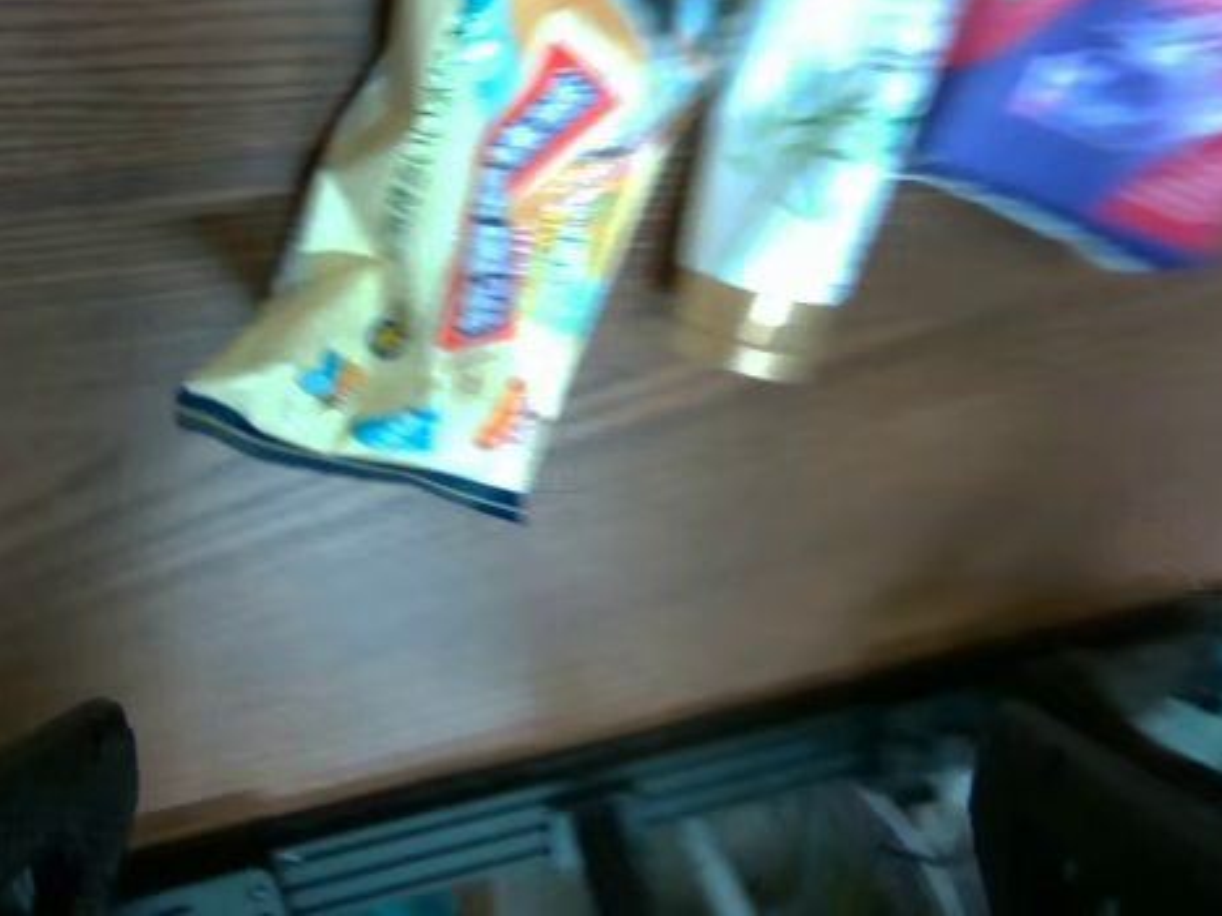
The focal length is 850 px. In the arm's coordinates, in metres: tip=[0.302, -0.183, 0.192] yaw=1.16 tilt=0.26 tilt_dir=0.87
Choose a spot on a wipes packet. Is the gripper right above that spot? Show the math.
Wipes packet: pixel (392, 377)
Where the gripper would land: (393, 279)
Gap right in the image ≈ -0.002 m
Gap up in the image ≈ -0.029 m
Image right, in the arm's axes = (cos(yaw), sin(yaw)) = (cos(1.16), sin(1.16)) = (0.399, 0.917)
Image up, in the arm's axes = (-sin(yaw), cos(yaw)) = (-0.917, 0.399)
Move = gap right × image right + gap up × image up = -0.002 × (0.399, 0.917) + (-0.029) × (-0.917, 0.399) = (0.026, -0.013) m
New position = tip + move = (0.302, -0.183) + (0.026, -0.013) = (0.328, -0.196) m
Distance to move = √(0.026² + (-0.013)²) = 0.029 m
Lined up (within 0.02 m)? 0.029 ≥ 0.02, so no
